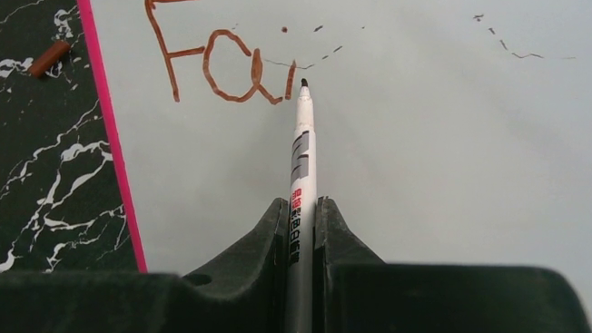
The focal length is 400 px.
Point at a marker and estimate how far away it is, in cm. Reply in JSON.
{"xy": [300, 167], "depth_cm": 15.2}
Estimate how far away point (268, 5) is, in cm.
18.4
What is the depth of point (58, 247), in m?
0.341
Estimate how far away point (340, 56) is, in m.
0.197
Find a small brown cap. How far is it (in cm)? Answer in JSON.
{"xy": [51, 58], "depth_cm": 36.6}
